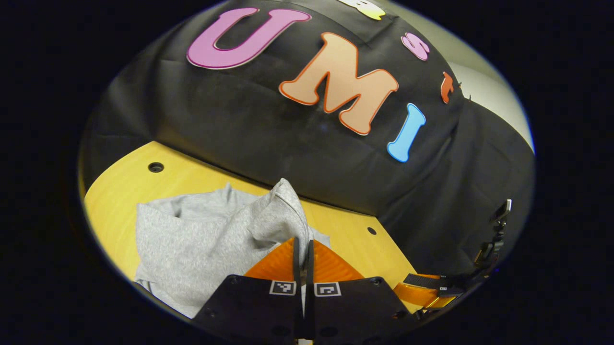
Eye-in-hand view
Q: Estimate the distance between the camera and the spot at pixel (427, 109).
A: The camera is 41.1 centimetres from the spot at pixel (427, 109).
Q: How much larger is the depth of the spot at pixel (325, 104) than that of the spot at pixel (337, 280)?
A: Around 31.2 centimetres, I think.
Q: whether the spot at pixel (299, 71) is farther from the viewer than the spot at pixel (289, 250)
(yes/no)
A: yes
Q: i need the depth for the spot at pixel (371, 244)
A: I'd say 48.3 centimetres.
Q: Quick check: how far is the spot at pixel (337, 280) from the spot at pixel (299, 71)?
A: 45.1 centimetres
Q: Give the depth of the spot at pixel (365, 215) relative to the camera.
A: Estimated at 66.6 centimetres.
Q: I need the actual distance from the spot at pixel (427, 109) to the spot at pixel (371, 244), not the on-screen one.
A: The distance is about 63.3 centimetres.
